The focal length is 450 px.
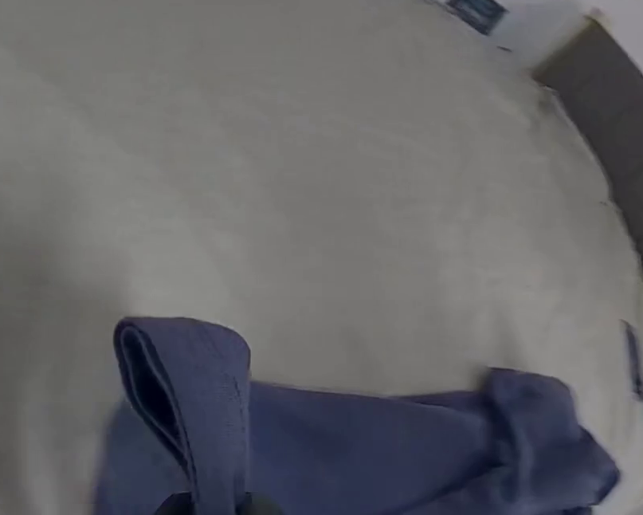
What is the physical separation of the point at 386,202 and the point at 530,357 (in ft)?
0.85

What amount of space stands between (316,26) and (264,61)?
0.584ft

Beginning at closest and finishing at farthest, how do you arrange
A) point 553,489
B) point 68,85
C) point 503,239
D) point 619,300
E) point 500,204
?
point 68,85 < point 553,489 < point 503,239 < point 500,204 < point 619,300

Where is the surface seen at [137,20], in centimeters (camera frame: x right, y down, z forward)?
(-17.0, -24.2, 38.7)

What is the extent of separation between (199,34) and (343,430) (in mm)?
402

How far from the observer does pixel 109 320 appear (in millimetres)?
242

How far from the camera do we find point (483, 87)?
876 mm

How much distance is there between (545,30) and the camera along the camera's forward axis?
49.30 inches

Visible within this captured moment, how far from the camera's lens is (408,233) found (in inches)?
18.04

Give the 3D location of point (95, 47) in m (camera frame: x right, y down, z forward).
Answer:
(-0.189, -0.192, 0.338)

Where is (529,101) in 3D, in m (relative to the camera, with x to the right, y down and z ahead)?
(0.534, -0.390, 1.042)

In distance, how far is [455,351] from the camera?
0.42m

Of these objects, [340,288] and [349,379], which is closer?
[349,379]

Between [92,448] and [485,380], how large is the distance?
35.8 centimetres

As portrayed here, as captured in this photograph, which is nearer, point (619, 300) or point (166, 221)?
point (166, 221)

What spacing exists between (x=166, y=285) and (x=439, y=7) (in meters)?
1.15

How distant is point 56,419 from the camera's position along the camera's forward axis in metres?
0.20

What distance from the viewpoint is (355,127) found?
1.627 feet

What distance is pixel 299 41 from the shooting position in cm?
53.8

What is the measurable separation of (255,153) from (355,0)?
550mm

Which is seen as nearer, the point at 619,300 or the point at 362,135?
the point at 362,135

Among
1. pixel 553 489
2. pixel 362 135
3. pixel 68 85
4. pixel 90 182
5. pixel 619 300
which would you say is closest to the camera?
pixel 90 182

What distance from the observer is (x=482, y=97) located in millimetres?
833
